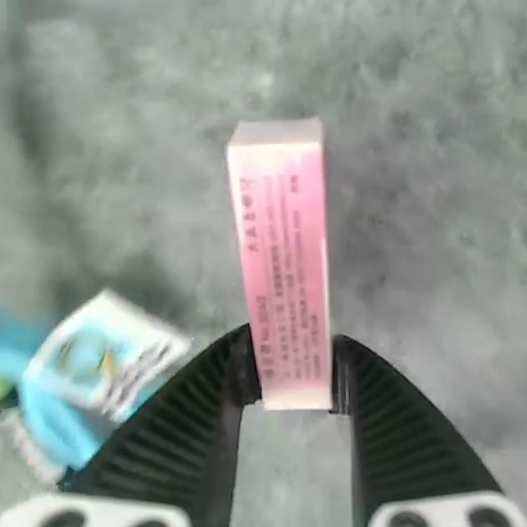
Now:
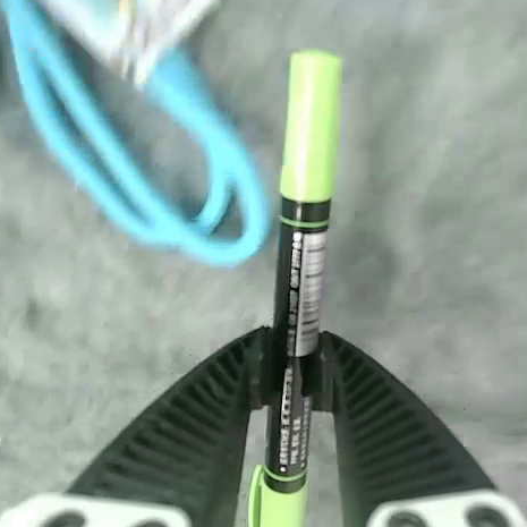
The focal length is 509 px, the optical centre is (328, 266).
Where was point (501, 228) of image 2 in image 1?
[429, 257]
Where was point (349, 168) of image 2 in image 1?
hidden
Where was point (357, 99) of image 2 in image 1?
hidden
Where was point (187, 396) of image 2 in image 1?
on the gripper
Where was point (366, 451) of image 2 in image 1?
on the gripper
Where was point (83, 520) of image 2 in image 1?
on the gripper
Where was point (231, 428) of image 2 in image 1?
on the gripper
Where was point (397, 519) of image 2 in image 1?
on the gripper
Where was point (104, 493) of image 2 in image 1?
on the gripper
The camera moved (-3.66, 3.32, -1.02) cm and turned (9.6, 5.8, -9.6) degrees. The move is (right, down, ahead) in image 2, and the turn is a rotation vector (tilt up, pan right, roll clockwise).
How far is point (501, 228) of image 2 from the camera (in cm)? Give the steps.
Same point in image 1: (429, 257)
Lens distortion: small
Without the rotation = (429, 257) rotated by (-9.6, -5.8, 9.6) degrees = (370, 355)
Parallax in x = 370 - 501 = -131 px
Pixels from centre = 370 - 328 = 42 px
Depth = (focal length * move right - pixels from centre * move ahead) / parallax = (509 * (-3.66) - 42 * (-1.02)) / (-131) = (-1862.94 - (-42.84)) / (-131) = -1820.1 / (-131) = 13.9 cm
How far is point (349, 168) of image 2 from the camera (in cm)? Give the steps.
Same point in image 1: hidden, so can't triangulate
Depth by eye ≈ 13.5 cm
